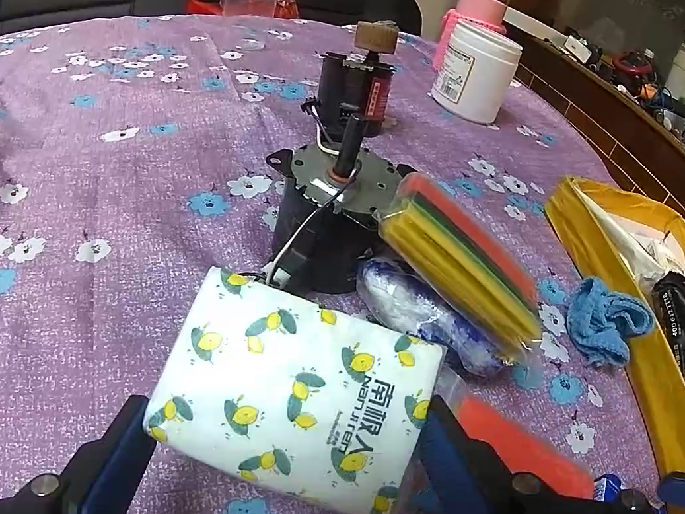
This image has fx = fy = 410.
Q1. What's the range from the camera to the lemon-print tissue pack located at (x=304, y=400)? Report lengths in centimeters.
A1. 10.1 centimeters

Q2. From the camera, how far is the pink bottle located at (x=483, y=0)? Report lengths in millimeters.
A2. 392 millimeters

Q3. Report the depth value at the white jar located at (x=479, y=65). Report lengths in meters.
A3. 0.353 meters

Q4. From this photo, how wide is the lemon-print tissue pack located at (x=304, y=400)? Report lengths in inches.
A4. 2.0 inches

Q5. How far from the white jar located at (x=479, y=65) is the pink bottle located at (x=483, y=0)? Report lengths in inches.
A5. 6.4 inches

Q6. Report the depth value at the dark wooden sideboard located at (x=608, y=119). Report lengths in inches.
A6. 29.3 inches

